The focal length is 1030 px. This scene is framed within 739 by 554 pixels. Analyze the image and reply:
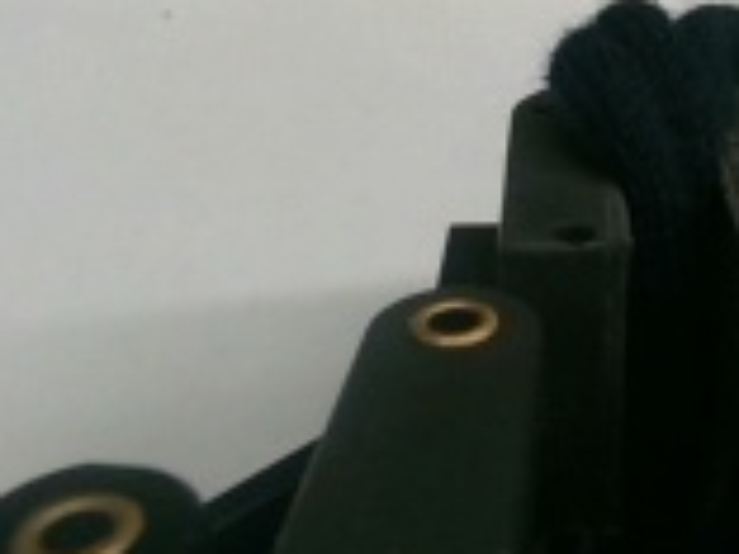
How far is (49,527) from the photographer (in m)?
0.07

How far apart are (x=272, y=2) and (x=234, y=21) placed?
0.01 m

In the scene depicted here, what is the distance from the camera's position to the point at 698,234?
8.9 centimetres

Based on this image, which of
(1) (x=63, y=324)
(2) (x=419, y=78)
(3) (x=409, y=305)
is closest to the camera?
(3) (x=409, y=305)

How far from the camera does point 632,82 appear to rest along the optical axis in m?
0.09

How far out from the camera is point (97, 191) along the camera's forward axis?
206 millimetres

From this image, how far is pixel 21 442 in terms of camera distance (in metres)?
0.17

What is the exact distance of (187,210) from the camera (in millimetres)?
206

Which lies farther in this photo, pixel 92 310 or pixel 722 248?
pixel 92 310

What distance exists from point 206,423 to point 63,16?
104 millimetres

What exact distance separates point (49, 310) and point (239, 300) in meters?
0.03

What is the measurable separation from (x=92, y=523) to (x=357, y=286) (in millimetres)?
133

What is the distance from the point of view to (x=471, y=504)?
0.193 feet

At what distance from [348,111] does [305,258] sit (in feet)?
0.14

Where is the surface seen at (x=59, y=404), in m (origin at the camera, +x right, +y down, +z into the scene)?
(-0.048, 0.020, 0.179)

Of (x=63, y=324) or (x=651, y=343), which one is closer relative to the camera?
(x=651, y=343)

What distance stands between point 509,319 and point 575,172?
0.075ft

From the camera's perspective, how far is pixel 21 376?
182 mm

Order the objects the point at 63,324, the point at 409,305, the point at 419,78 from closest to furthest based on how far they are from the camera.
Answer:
the point at 409,305, the point at 63,324, the point at 419,78

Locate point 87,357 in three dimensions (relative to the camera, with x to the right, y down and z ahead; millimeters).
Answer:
(-45, 13, 185)

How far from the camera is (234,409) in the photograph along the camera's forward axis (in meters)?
0.18

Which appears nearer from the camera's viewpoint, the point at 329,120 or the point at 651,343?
the point at 651,343

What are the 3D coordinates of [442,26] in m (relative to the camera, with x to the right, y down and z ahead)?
(0.018, -0.060, 0.247)
